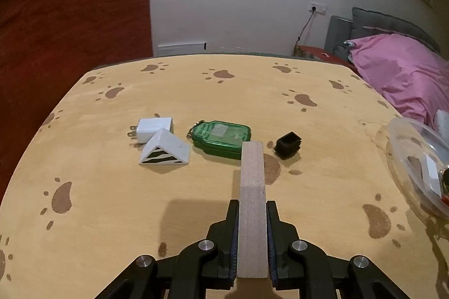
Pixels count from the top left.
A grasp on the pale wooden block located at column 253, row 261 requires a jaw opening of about 0.014 meters.
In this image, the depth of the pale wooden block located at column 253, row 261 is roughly 0.088 meters.
